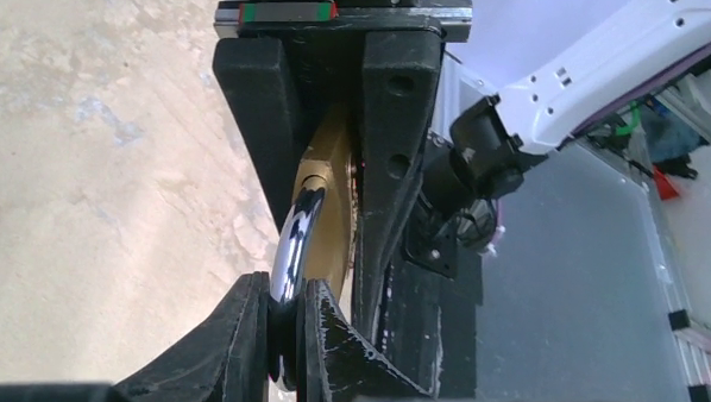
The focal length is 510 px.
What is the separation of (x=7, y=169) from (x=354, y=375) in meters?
0.38

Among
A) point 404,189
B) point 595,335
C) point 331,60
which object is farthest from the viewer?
point 595,335

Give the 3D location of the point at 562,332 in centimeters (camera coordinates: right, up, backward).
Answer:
(24.9, -15.9, -64.1)

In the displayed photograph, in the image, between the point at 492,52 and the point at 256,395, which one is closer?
the point at 256,395

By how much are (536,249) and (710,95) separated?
0.92m

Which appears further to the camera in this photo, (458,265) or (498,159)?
(458,265)

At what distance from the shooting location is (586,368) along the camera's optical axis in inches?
25.01

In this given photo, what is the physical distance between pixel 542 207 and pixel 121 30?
0.59 metres

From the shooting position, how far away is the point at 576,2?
71.8 centimetres

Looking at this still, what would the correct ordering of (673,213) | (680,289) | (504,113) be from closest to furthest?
(504,113) < (680,289) < (673,213)

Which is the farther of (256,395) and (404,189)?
(404,189)

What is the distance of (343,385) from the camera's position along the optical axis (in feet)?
0.24

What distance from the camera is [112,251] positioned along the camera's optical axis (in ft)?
1.23

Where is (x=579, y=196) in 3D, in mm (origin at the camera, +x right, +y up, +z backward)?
(349, 6, -834)

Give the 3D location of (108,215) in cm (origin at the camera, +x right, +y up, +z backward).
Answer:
(-19.2, -1.2, -38.4)

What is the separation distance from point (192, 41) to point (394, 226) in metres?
0.41

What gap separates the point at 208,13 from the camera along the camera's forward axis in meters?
0.55

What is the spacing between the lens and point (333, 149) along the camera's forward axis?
15.9 cm

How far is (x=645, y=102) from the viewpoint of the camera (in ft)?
4.40

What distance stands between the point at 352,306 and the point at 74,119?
0.32 metres

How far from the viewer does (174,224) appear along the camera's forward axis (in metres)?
0.41

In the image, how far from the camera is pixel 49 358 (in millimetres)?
317

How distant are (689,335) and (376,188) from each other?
80.4 cm
